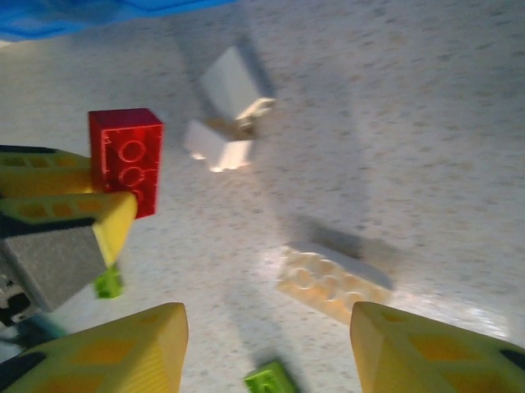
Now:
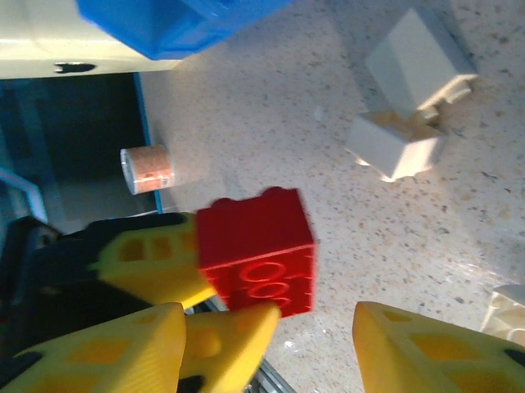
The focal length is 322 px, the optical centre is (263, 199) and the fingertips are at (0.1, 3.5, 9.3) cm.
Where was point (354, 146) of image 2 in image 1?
[192, 144]
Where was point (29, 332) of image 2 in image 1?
out of view
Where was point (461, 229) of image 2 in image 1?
[267, 209]
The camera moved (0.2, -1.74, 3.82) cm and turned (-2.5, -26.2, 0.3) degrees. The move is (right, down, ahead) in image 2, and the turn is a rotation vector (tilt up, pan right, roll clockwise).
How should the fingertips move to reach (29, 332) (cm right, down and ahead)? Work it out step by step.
Same point in image 1: out of view, so can't triangulate
Depth by eye: about 10.7 cm
Right of the camera = (x - centre x) * depth / focal length = (29 - 263) * 10.7 / 322 = -7.8 cm
Down from the camera = (y - centre y) * depth / focal length = (332 - 199) * 10.7 / 322 = 4.4 cm
From the fingertips = (right, down, depth) - fingertips = (-7.8, 4.4, 10.7) - (0.1, 3.5, 9.3) = (-7.9, 0.9, 1.4) cm
Between the fingers? no
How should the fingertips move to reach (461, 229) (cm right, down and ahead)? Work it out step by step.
Same point in image 1: (267, 209)
Lens distortion: small
Without the rotation = (267, 209) rotated by (2.5, 26.2, -0.3) degrees = (426, 195)
Shift in x = 426 - 461 = -35 px
Pixels from centre = 426 - 263 = 163 px
Depth = (focal length * move right - pixels from centre * move ahead) / shift = (322 * 0.2 - 163 * 3.82) / (-35) = (64.4 - 622.66) / (-35) = -558.26 / (-35) = 16.0 cm
Right of the camera = (x - centre x) * depth / focal length = (461 - 263) * 16.0 / 322 = 9.8 cm
Down from the camera = (y - centre y) * depth / focal length = (229 - 199) * 16.0 / 322 = 1.5 cm
From the fingertips = (right, down, depth) - fingertips = (9.8, 1.5, 16.0) - (0.1, 3.5, 9.3) = (9.7, -2.0, 6.7) cm
Between the fingers? no
